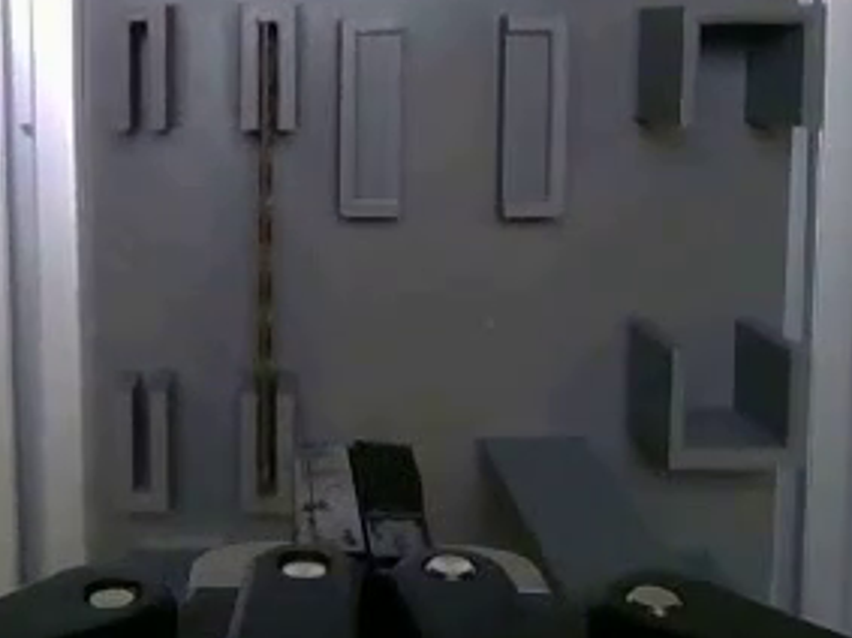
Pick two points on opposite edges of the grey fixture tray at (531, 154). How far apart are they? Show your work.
Real span ≈ 20.8 cm
Edges: (87, 243), (785, 277)
Span in the image = √((785 - 87)² + (277 - 243)²) = 699 px
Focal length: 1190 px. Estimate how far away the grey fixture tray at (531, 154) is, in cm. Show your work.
Distance = focal length × real span / span in the image = 1190 × 20.8 / 699 = 35.4 cm
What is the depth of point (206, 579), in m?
0.12
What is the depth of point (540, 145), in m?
0.34
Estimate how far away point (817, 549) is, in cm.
36.7
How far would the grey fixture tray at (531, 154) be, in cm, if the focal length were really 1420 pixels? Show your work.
Distance = focal length × real span / span in the image = 1420 × 20.8 / 699 = 42.3 cm
